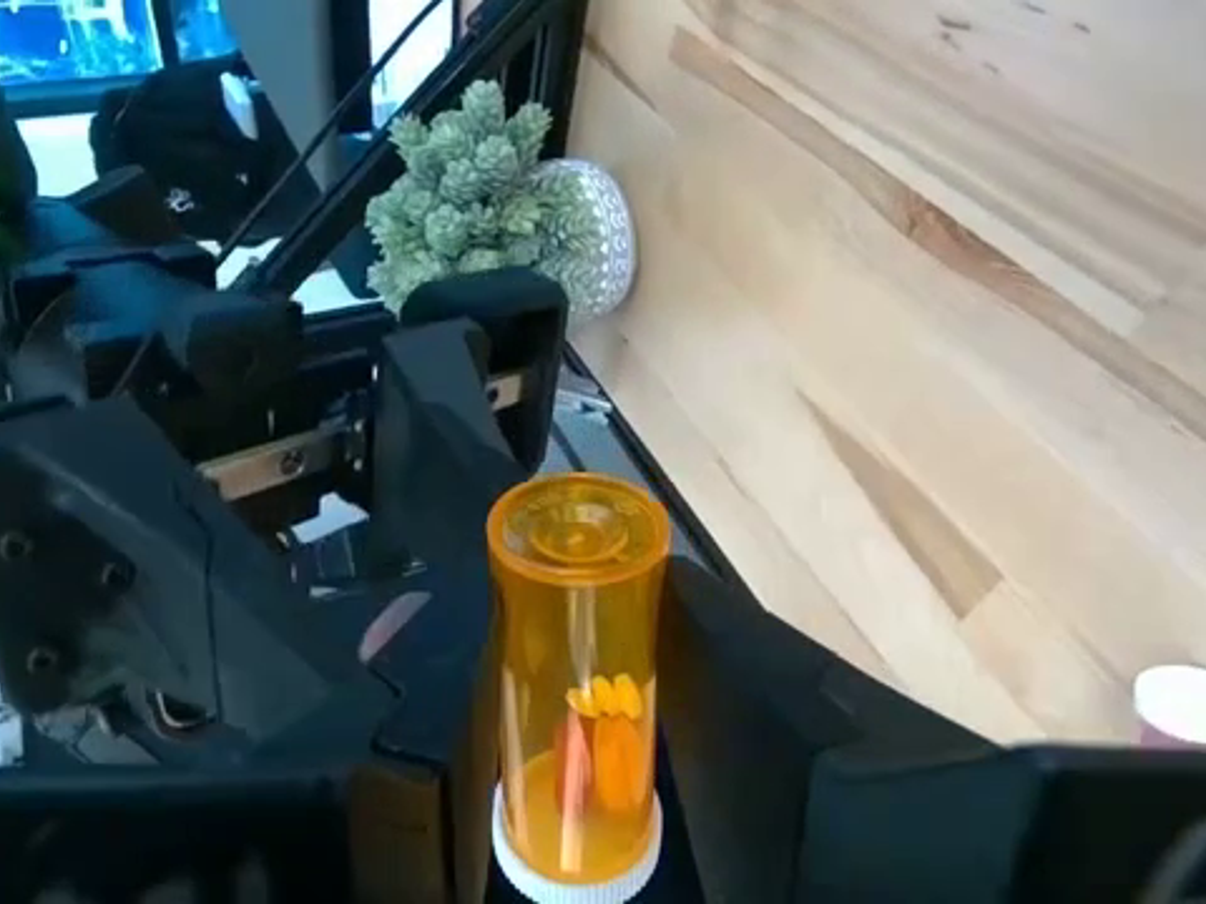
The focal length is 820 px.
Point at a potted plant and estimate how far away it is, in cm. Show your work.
Position in the image: (483, 209)
Endpoints: (386, 191), (624, 208)
Apparent size = √((624 − 386)² + (208 − 191)²) = 239 px
True size ≈ 12.7 cm
Depth = focal length × true size / apparent size = 820 × 12.7 / 239 = 43.6 cm
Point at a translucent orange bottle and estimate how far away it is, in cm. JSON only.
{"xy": [579, 536], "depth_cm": 10.0}
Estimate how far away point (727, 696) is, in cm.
7.5
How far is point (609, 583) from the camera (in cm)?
9.1
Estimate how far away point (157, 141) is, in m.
2.29
